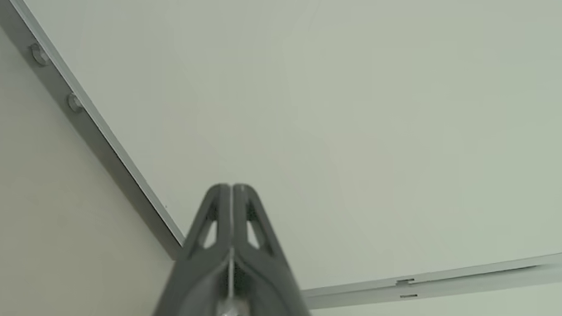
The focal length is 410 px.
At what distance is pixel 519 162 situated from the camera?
0.66 meters

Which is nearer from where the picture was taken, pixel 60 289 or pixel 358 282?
pixel 60 289

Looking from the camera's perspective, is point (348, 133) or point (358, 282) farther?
point (358, 282)

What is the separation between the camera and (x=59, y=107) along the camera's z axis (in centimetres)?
67.0

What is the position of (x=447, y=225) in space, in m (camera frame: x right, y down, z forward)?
(0.288, 0.119, 0.752)

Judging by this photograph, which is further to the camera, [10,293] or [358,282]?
[358,282]

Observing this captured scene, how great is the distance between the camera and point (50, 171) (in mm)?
612

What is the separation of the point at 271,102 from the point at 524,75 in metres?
0.33

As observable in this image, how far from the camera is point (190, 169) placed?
70.1cm

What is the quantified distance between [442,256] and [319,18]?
20.20 inches

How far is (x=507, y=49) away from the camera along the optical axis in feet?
1.83

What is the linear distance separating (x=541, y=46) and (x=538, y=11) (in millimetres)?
48

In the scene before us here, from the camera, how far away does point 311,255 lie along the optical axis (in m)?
0.81

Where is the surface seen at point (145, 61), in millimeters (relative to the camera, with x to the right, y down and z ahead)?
(-201, -145, 588)

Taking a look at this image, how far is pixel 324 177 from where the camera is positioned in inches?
27.59

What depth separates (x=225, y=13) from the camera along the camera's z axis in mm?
546

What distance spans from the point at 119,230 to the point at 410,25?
1.951 feet

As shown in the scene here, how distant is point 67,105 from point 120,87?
0.16 m

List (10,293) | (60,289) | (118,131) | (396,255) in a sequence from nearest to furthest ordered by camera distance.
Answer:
1. (10,293)
2. (60,289)
3. (118,131)
4. (396,255)

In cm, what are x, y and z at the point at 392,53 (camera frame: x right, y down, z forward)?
(14.7, -13.9, 57.1)

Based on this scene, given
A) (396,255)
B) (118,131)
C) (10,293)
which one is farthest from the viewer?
(396,255)

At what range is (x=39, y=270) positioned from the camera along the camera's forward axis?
542mm

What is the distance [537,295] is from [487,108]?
0.46 meters
